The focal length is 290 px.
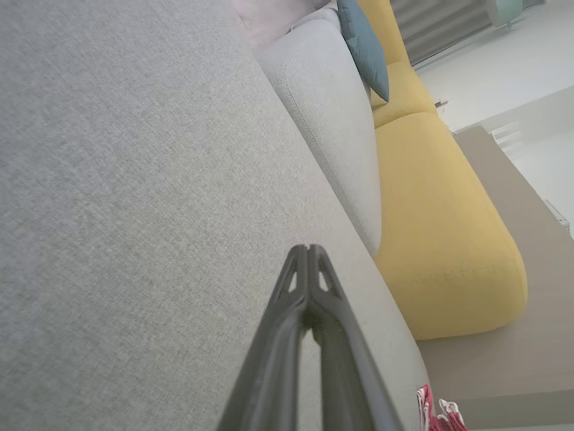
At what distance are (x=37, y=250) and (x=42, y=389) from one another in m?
0.055

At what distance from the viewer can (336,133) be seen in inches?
26.48

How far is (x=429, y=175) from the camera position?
3.419ft

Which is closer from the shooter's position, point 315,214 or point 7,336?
point 7,336

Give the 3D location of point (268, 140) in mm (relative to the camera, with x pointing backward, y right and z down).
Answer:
(-314, -19, -79)

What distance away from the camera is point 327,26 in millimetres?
1222

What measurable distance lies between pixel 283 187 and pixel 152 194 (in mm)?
150

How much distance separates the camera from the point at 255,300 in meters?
0.215

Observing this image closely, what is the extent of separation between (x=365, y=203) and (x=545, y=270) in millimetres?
670

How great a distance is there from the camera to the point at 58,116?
14.4 centimetres

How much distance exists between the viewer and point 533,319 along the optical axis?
0.774 m

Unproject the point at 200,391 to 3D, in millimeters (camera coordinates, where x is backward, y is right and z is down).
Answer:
(-161, -49, 99)

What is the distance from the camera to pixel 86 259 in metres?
0.136

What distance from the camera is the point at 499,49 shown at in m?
2.376

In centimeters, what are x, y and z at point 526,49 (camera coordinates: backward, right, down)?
(-212.4, 185.4, -129.6)

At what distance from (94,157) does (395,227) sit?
88.3 cm

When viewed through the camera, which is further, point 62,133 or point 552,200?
point 552,200

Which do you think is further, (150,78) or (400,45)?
(400,45)

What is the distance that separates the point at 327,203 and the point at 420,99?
1546mm

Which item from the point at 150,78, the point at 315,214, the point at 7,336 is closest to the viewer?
the point at 7,336

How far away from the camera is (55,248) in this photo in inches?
5.02

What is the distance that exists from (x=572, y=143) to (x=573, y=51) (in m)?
0.747

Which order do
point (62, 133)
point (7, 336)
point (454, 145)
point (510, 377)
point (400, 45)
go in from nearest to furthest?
1. point (7, 336)
2. point (62, 133)
3. point (510, 377)
4. point (454, 145)
5. point (400, 45)
